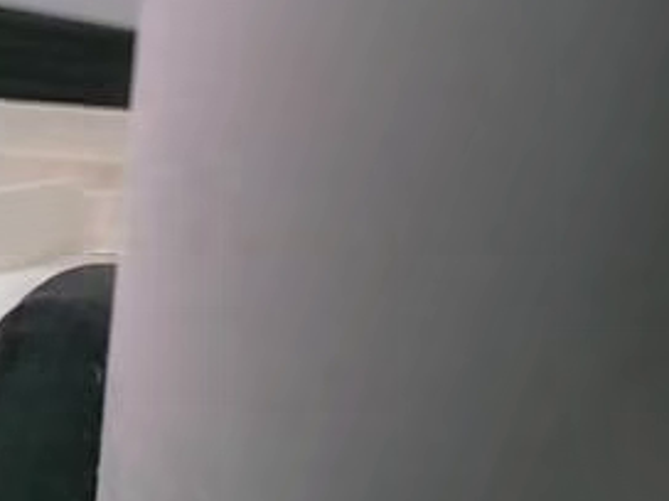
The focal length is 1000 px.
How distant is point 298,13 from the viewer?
0.048 meters

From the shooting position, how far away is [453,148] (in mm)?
47

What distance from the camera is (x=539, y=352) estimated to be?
0.050m

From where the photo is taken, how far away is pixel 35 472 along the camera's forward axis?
0.193 feet

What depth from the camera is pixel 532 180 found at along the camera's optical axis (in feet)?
0.153

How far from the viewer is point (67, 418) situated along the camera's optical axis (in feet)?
0.206

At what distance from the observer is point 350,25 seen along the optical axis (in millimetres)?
46

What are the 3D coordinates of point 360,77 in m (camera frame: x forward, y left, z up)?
(0.047, -0.001, 0.008)

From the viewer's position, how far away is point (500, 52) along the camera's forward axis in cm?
4.5

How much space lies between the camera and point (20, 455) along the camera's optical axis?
60mm

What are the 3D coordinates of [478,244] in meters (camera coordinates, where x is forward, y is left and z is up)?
(0.048, -0.007, 0.000)

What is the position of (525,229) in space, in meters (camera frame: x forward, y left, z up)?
(0.048, -0.009, 0.001)
